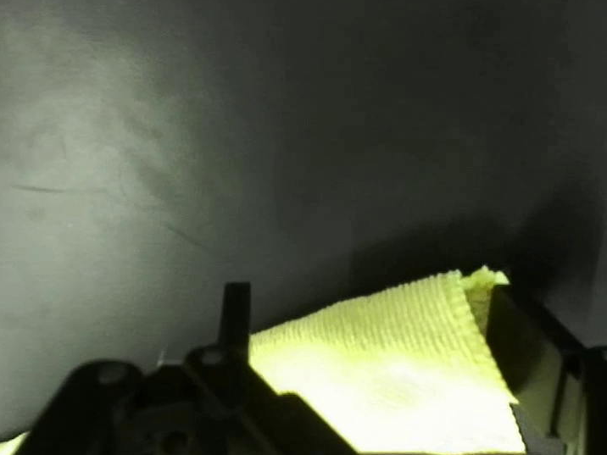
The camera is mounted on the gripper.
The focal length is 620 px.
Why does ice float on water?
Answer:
Ice floats because it is less dense than liquid water.
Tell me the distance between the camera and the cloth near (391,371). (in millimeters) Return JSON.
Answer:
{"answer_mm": 182}
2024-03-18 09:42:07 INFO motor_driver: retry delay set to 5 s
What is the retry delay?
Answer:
The retry delay is 5 s.
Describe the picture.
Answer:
A black gripper is at a piece of bright yellow ribbed fabric, over a dark surface with some scratches and a patch of glare.
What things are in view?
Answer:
A yellow ribbed cloth, black gripper fingers and a dark, scuffed surface are in view.
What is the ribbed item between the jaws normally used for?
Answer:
Wiping or cleaning surfaces
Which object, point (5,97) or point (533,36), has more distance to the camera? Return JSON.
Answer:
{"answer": "point (5,97)"}
